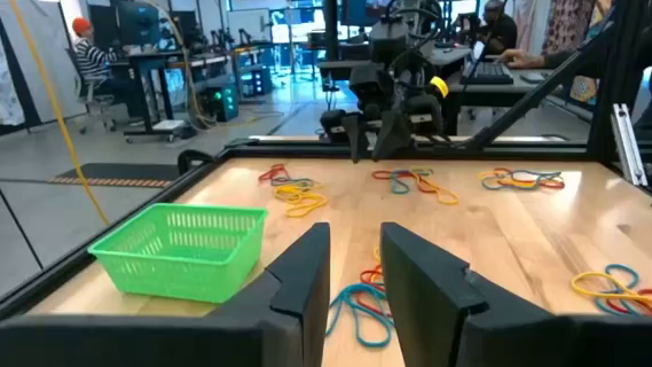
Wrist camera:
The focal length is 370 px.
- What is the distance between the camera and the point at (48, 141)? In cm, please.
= 454.9
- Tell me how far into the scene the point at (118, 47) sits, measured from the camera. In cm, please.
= 410.8
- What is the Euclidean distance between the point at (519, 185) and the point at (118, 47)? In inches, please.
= 183.1
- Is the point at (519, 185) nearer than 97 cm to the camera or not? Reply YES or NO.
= YES
